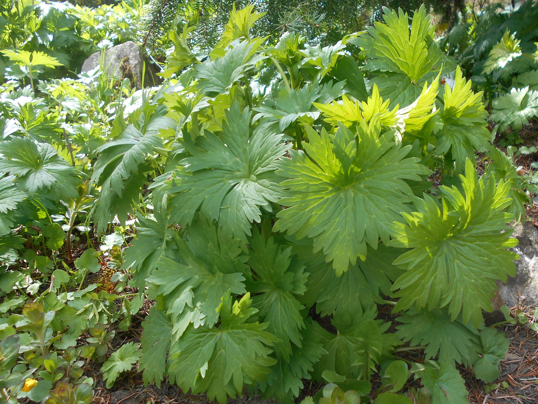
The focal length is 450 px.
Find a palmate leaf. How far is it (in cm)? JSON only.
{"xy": [456, 248], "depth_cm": 55.5}
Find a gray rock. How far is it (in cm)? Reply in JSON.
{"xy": [530, 273], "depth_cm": 74.3}
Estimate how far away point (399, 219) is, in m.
0.530
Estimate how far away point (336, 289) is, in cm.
60.2
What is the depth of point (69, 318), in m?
0.678
